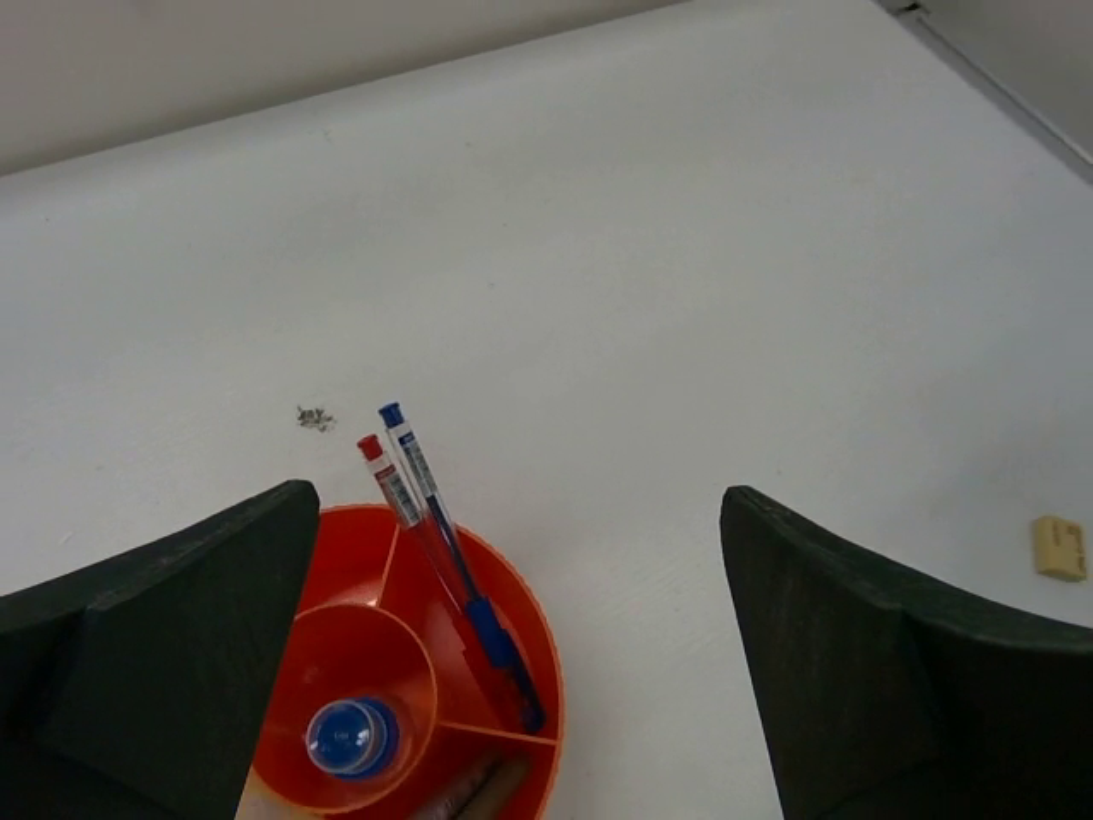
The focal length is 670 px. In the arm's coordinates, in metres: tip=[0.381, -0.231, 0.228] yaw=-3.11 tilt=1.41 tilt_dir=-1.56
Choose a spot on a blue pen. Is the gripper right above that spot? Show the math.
Blue pen: pixel (499, 644)
Spot straight below the gripper: (492, 629)
Gap right in the picture ≈ 0.003 m
Gap up in the picture ≈ -0.005 m
Picture right, in the arm's axes = (cos(yaw), sin(yaw)) = (cos(-3.11), sin(-3.11)) = (-1.000, -0.032)
Picture up, in the arm's axes = (-sin(yaw), cos(yaw)) = (0.032, -1.000)
Move = gap right × picture right + gap up × picture up = 0.003 × (-1.000, -0.032) + (-0.005) × (0.032, -1.000) = (-0.003, 0.005) m
New position = tip + move = (0.381, -0.231) + (-0.003, 0.005) = (0.378, -0.226) m
Length of the move = √((-0.003)² + 0.005²) = 0.006 m
Lined up (within 0.02 m)? 0.006 < 0.02, so yes
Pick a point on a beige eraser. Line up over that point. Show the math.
Beige eraser: pixel (1056, 538)
Spot straight below the gripper: (492, 629)
Gap right in the picture ≈ 0.316 m
Gap up in the picture ≈ 0.070 m
Picture right, in the arm's axes = (cos(yaw), sin(yaw)) = (cos(-3.11), sin(-3.11)) = (-1.000, -0.032)
Picture up, in the arm's axes = (-sin(yaw), cos(yaw)) = (0.032, -1.000)
Move = gap right × picture right + gap up × picture up = 0.316 × (-1.000, -0.032) + 0.070 × (0.032, -1.000) = (-0.314, -0.080) m
New position = tip + move = (0.381, -0.231) + (-0.314, -0.080) = (0.067, -0.311) m
Length of the move = √((-0.314)² + (-0.080)²) = 0.324 m
Lined up before moving (within 0.02 m)? 0.324 ≥ 0.02, so no
